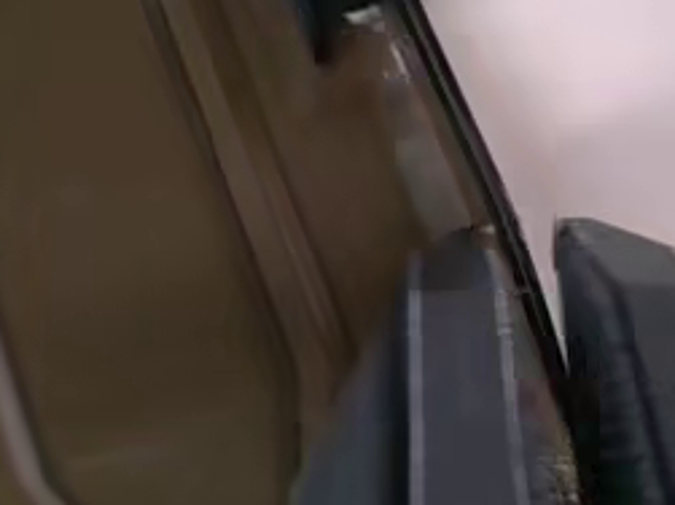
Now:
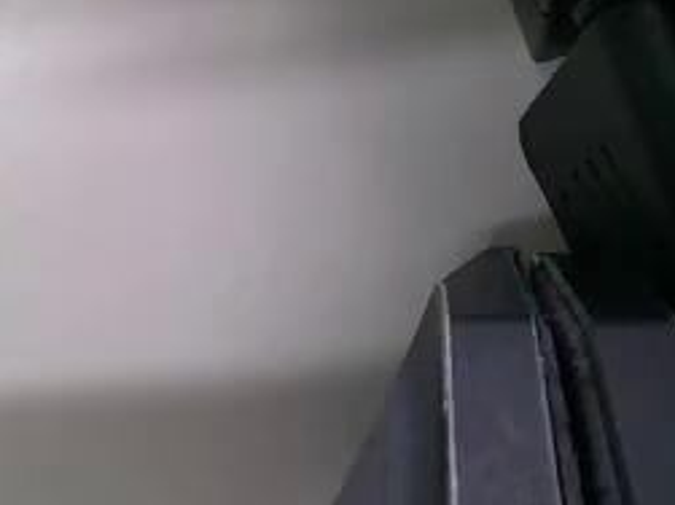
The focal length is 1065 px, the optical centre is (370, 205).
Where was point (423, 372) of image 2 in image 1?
on the gripper
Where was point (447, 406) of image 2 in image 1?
on the gripper
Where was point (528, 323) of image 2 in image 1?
on the gripper
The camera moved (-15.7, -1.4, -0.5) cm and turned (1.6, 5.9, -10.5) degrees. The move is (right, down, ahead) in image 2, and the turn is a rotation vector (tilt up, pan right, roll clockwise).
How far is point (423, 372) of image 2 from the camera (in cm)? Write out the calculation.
Same point in image 1: it moves with the camera, so can't triangulate
Depth ≈ 7.6 cm
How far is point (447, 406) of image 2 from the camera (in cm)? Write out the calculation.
Same point in image 1: it moves with the camera, so can't triangulate
Depth ≈ 7.0 cm
